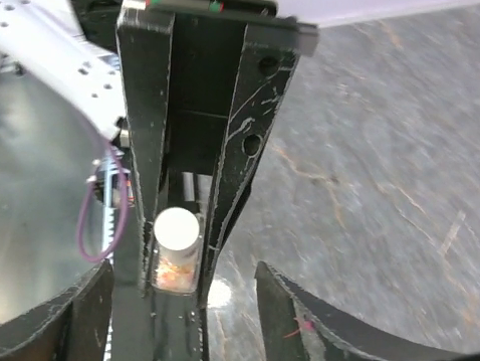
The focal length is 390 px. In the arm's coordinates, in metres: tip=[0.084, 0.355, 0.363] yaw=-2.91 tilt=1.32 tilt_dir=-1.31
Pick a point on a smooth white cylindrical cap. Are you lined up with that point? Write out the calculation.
Smooth white cylindrical cap: at (177, 228)
Where the gripper would land if it went straight down: (193, 291)
Gap right in the image ≈ -0.001 m
Gap up in the image ≈ 0.013 m
Image right, in the arm's axes = (cos(yaw), sin(yaw)) = (cos(-2.91), sin(-2.91)) = (-0.973, -0.230)
Image up, in the arm's axes = (-sin(yaw), cos(yaw)) = (0.230, -0.973)
Move = gap right × image right + gap up × image up = -0.001 × (-0.973, -0.230) + 0.013 × (0.230, -0.973) = (0.004, -0.012) m
Goal = tip + move = (0.084, 0.355) + (0.004, -0.012) = (0.088, 0.343) m
Distance to move = √(0.004² + (-0.012)²) = 0.013 m
Lined up (within 0.02 m)? 0.013 < 0.02, so yes
